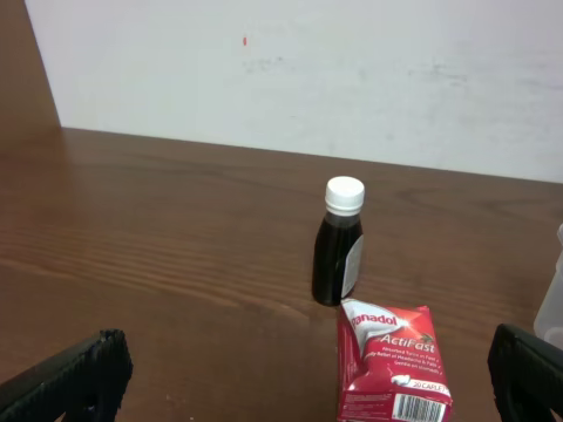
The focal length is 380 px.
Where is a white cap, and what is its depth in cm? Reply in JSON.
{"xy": [346, 189], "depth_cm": 29.4}
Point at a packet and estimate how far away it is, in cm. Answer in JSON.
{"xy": [393, 380], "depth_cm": 23.7}
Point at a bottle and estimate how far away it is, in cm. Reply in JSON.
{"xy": [338, 247], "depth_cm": 31.1}
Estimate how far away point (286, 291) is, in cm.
35.4
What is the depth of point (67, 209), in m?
0.459
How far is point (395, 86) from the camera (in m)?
0.551
